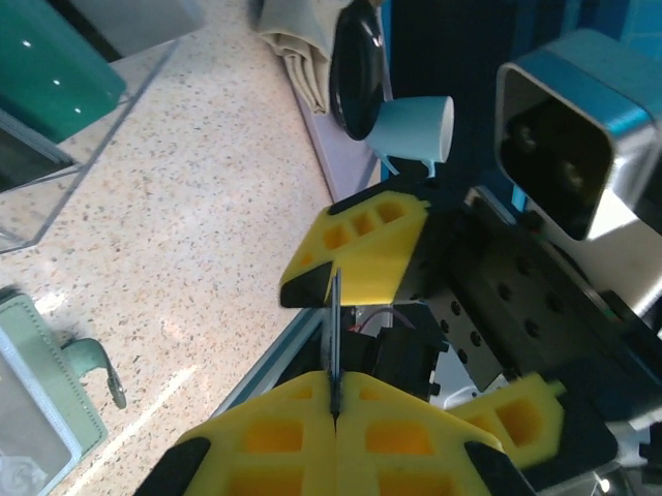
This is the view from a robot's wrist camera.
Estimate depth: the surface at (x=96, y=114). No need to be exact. About 15 centimeters from the camera.
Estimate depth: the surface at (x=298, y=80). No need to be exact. About 34 centimeters from the camera.
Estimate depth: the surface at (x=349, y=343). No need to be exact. About 48 centimeters from the camera.
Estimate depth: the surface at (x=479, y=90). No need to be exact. About 60 centimeters from the camera.
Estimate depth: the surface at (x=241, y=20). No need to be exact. About 29 centimeters from the camera.
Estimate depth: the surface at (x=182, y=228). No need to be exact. About 27 centimeters from the camera.
